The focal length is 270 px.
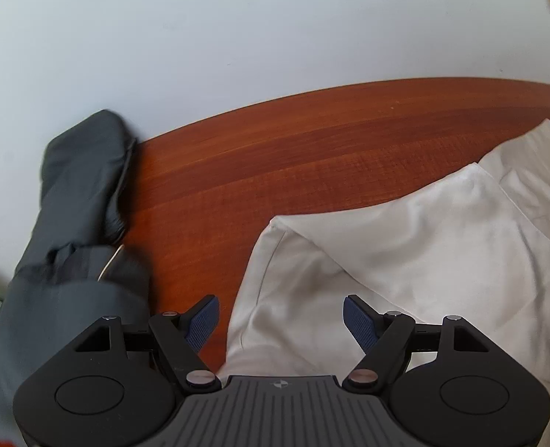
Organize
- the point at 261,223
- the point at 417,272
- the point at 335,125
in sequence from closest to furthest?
the point at 417,272
the point at 261,223
the point at 335,125

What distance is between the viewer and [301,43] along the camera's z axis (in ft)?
1.14

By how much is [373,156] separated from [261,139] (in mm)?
153

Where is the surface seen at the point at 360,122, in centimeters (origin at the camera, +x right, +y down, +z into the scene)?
(11.9, -14.3, 35.6)

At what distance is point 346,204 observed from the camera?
0.29 metres

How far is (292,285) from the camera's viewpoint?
24.8 cm

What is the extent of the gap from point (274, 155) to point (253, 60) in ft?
0.53

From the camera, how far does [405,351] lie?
7.3cm

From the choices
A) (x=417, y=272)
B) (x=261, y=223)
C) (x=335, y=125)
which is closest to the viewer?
(x=417, y=272)

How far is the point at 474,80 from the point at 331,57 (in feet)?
1.00

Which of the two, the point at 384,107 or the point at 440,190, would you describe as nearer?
the point at 440,190

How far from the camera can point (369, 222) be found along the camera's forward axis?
256 millimetres

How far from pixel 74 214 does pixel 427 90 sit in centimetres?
56.4

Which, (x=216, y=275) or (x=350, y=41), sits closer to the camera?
(x=216, y=275)

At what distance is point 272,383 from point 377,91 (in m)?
0.45

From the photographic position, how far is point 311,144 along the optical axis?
1.144 feet

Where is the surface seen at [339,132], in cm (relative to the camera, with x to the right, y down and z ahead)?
(8.6, -12.5, 35.3)

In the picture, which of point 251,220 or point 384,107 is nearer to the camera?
point 251,220

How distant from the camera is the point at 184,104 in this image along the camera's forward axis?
40.6cm

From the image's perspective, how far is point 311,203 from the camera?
0.30 metres

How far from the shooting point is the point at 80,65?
1.000ft

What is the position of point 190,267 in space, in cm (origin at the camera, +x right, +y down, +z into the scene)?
(-9.3, 4.7, 28.9)

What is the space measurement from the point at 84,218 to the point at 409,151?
0.41 m
